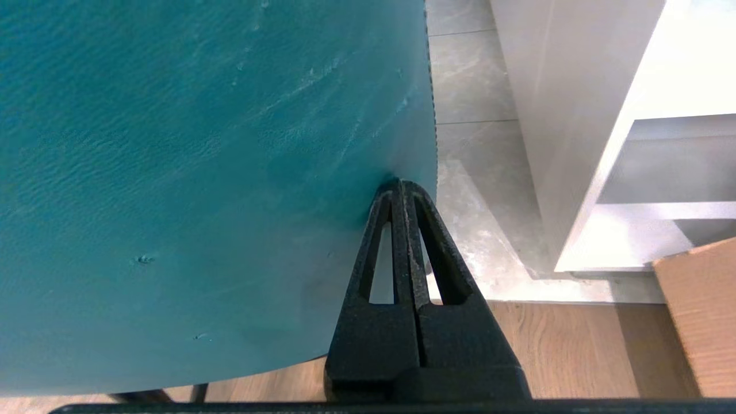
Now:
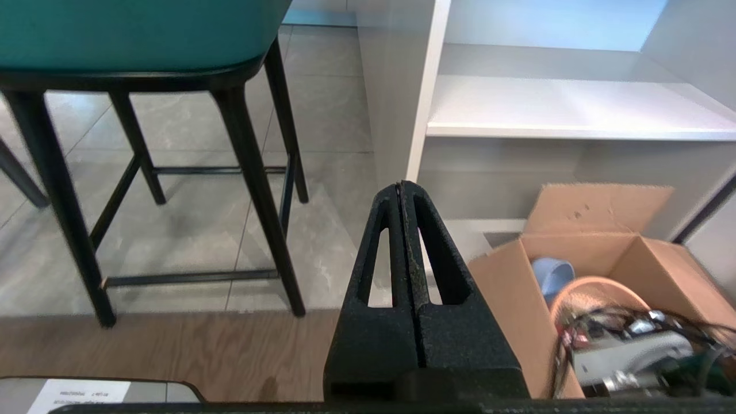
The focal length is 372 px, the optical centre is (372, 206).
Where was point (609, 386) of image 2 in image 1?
out of view
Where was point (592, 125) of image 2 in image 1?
out of view
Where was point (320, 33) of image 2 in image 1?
out of view
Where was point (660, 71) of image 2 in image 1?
out of view
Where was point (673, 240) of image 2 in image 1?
out of view
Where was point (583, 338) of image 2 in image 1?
out of view
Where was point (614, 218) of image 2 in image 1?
out of view
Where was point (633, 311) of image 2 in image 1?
out of view
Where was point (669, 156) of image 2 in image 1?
out of view
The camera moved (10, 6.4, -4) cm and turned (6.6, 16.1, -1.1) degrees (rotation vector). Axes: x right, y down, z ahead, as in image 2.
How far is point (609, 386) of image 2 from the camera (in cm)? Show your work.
Match in image 1: out of view, so can't triangulate
Depth by eye ~ 53.7 cm
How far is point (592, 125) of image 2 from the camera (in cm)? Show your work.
Match in image 1: out of view, so can't triangulate
Depth by eye ~ 57.1 cm
